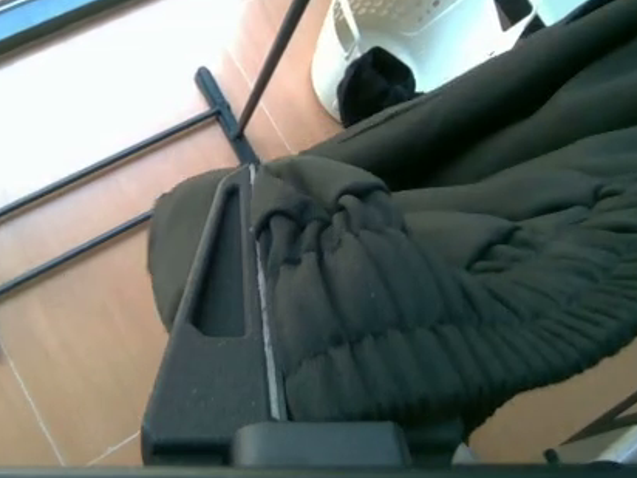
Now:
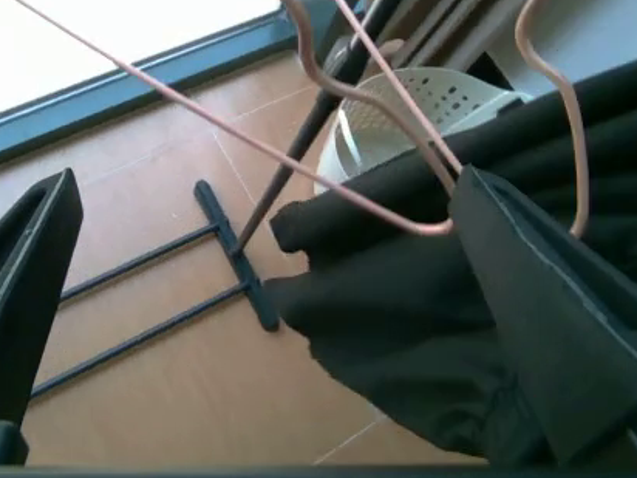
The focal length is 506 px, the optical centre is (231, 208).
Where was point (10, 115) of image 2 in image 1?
[13, 1]
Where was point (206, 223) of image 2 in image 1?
[207, 108]
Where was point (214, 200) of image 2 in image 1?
[214, 86]
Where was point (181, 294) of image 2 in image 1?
[186, 175]
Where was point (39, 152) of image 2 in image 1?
[41, 41]
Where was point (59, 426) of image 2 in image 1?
[79, 292]
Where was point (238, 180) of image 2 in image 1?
[238, 67]
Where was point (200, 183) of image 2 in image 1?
[201, 69]
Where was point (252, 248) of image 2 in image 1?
[252, 130]
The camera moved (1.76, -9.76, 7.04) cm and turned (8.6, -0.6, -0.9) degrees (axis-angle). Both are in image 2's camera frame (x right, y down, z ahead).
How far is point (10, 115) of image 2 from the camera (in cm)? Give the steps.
Same point in image 1: (13, 1)
Lens distortion: small
Without the rotation = (13, 1) rotated by (-8.6, 0.6, 0.9) degrees = (32, 83)
Shift in y = 83 - 115 = -32 px
Pixels from centre = 83 - 208 = -125 px
Depth = (focal length × move down - pixels from centre × move ahead) / shift = (506 × (-9.76) - (-125) × 7.04) / (-32) = (-4938.56 - (-880)) / (-32) = -4058.56 / (-32) = 126.8 cm
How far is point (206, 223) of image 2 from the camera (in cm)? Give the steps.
Same point in image 1: (207, 108)
Lens distortion: small
Without the rotation = (207, 108) rotated by (-8.6, 0.6, 0.9) degrees = (214, 185)
Shift in y = 185 - 223 = -38 px
Pixels from centre = 185 - 208 = -23 px
Depth = (focal length × move down - pixels from centre × move ahead) / shift = (506 × (-9.76) - (-23) × 7.04) / (-38) = (-4938.56 - (-161.92)) / (-38) = -4776.64 / (-38) = 125.7 cm
